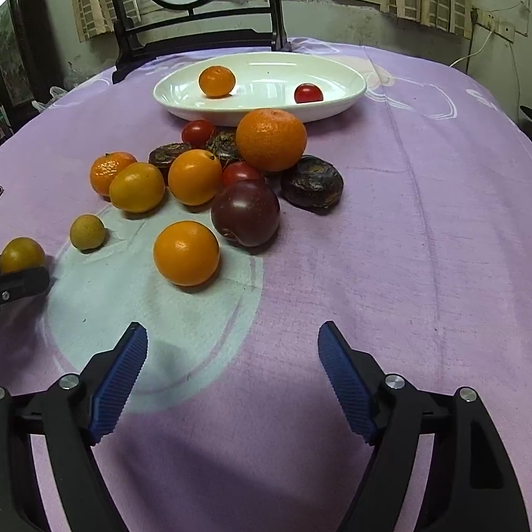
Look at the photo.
the smooth orange fruit breadth (inches): 1.4
camera-to-smooth orange fruit distance (inches): 5.4
